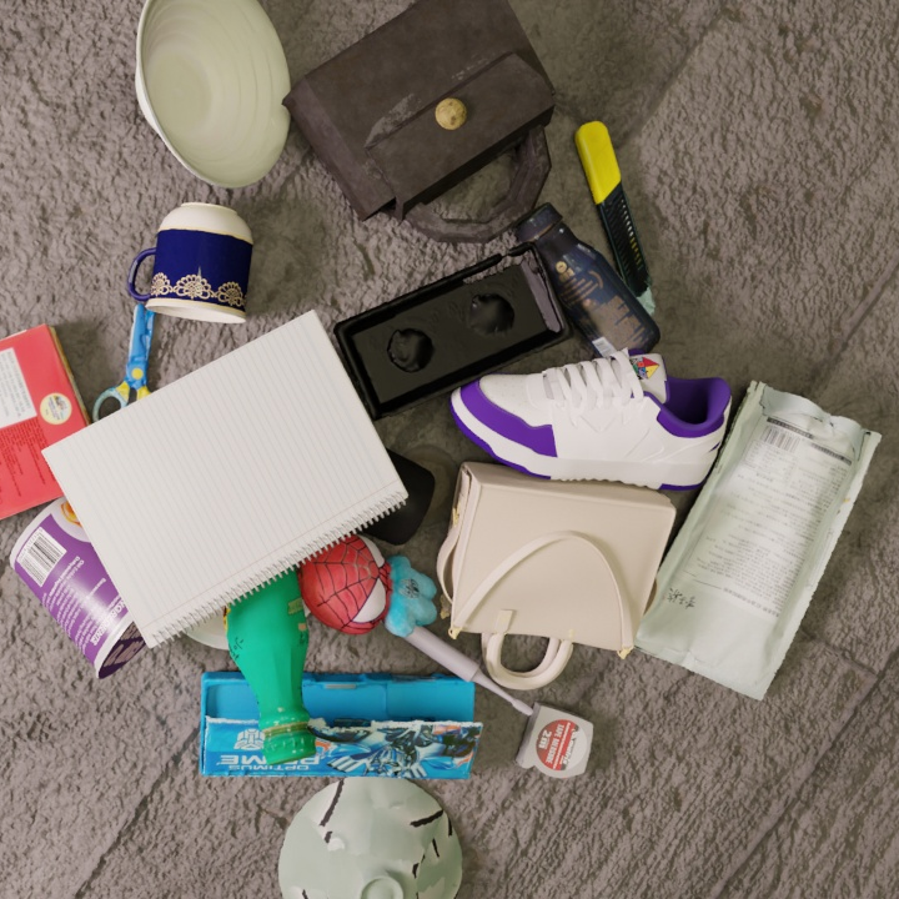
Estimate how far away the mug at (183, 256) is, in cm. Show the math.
Endpoints: (131, 263), (251, 263)
Physical size ≈ 10.2 cm
Size in pixels = 251 − 131 = 120 px
Focal length ≈ 1150 px
Distance from the camera = focal length × physical size / size in pixels = 1150 × 10.2 / 120 = 97.8 cm
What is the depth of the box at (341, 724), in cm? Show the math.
Endpoints: (199, 722), (482, 727)
Physical size ≈ 24.8 cm
Size in pixels = √((482 − 199)² + (727 − 722)²) = 283 px
Distance from the camera = focal length × physical size / size in pixels = 1150 × 24.8 / 283 = 100.8 cm
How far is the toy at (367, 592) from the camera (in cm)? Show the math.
Endpoints: (307, 560), (433, 622)
Physical size ≈ 12.2 cm
Size in pixels = √((433 − 307)² + (622 − 560)²) = 140 px
Distance from the camera = focal length × physical size / size in pixels = 1150 × 12.2 / 140 = 100.2 cm
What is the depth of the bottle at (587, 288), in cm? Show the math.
Endpoints: (531, 212), (642, 354)
Physical size ≈ 15.9 cm
Size in pixels = √((642 − 531)² + (354 − 212)²) = 180 px
Distance from the camera = focal length × physical size / size in pixels = 1150 × 15.9 / 180 = 101.6 cm
